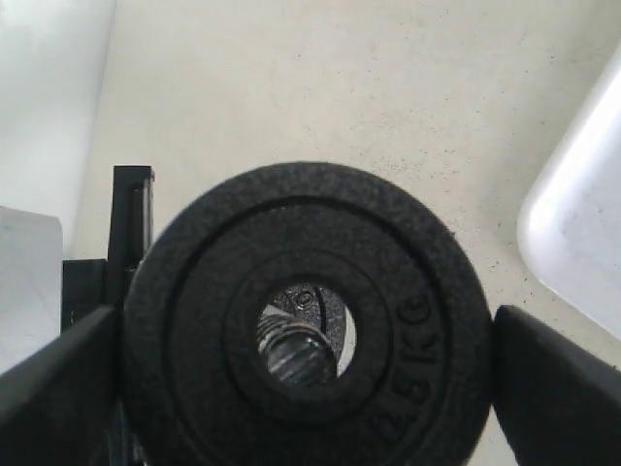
What's the camera's distance to the spot at pixel (211, 313) (m)? No need to be exact. Answer: Roughly 0.11 m
Which one is more in the foreground, the spot at pixel (434, 348) or the spot at pixel (126, 95)? Answer: The spot at pixel (434, 348)
From where this photo was taken, how far away is the spot at pixel (254, 82) (m)? No need to be exact. Answer: Roughly 0.47 m
I want to know how far the spot at pixel (126, 95) is from the spot at pixel (175, 64). In m, please. No need to be exact. Answer: Roughly 0.18 m
How far does the camera sit from the spot at pixel (36, 372) (m)? No need to be exact. Answer: Roughly 0.09 m
How do the spot at pixel (295, 258) and the spot at pixel (175, 64) compare, which is closer to the camera? Answer: The spot at pixel (295, 258)
